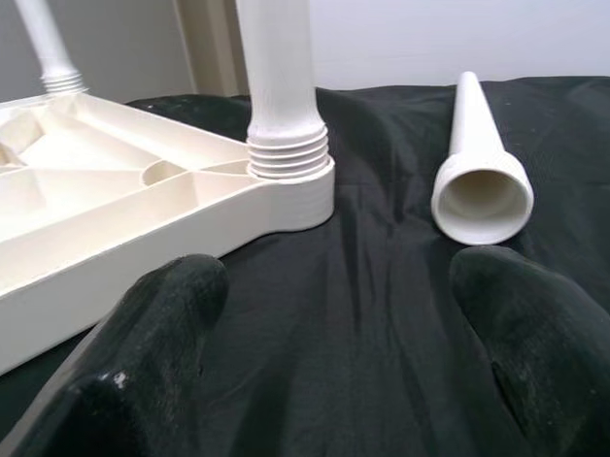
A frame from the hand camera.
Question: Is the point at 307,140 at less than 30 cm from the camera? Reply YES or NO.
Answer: YES

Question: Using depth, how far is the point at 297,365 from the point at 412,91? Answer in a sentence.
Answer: A string stretched from the point at 297,365 to the point at 412,91 would measure 37.9 cm.

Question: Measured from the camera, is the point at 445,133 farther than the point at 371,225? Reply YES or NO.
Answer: YES

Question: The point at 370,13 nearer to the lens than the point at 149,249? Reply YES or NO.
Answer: NO

